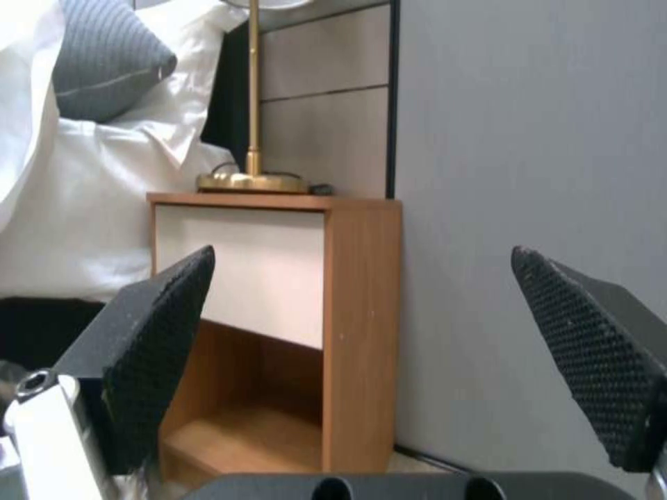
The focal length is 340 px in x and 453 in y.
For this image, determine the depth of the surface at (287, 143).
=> 81.3 cm
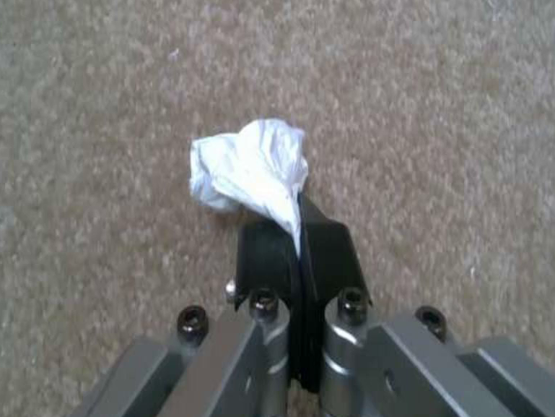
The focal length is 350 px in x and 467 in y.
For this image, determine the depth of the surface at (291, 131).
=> 13.1 cm
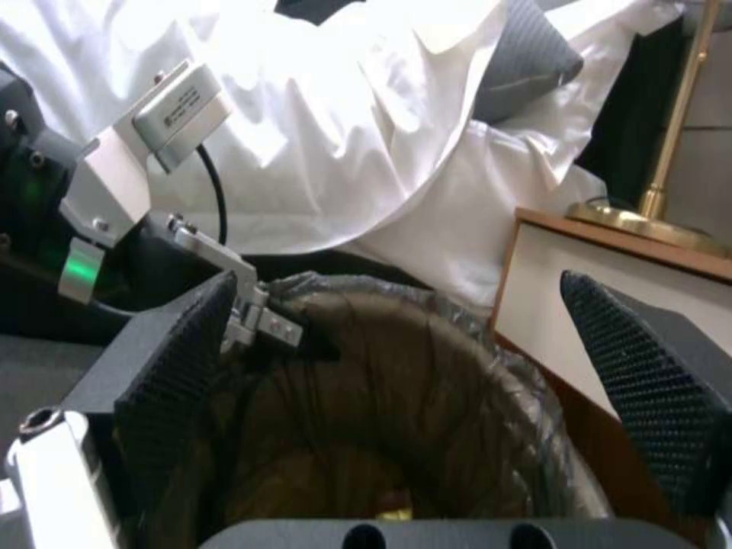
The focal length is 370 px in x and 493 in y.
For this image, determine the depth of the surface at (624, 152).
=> 68.9 cm
